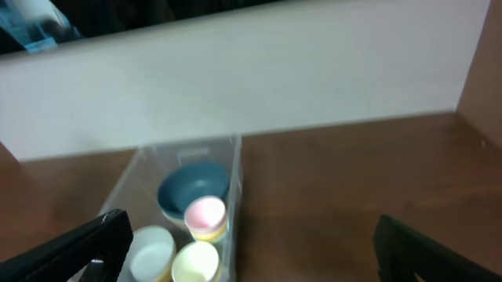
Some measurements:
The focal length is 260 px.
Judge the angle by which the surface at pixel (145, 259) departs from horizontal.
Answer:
~10°
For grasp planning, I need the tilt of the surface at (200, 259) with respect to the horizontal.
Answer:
~34°
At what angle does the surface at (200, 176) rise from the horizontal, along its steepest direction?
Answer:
~76°
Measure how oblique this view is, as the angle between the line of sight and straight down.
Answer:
~55°
